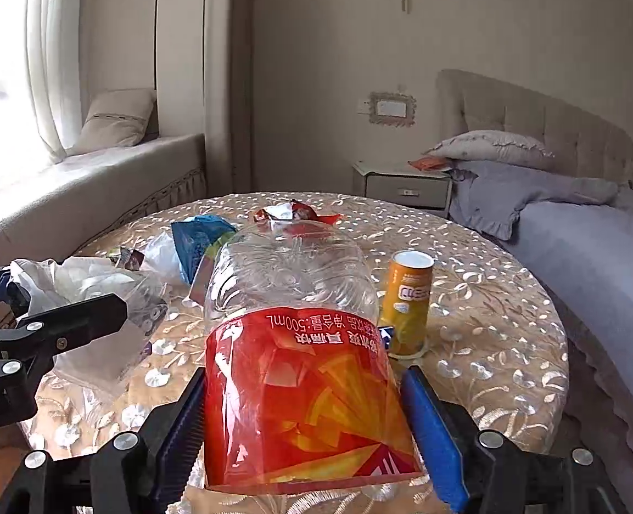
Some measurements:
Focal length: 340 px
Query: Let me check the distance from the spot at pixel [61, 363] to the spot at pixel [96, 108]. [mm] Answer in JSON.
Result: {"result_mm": 1719}
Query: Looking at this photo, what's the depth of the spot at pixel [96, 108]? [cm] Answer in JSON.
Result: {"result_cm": 129}
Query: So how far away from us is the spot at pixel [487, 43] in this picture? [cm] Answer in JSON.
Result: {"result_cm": 161}
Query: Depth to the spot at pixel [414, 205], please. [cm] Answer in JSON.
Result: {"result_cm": 171}
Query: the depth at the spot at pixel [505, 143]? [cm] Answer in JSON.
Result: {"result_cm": 143}
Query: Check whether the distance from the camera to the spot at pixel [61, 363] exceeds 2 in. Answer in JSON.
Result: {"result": true}
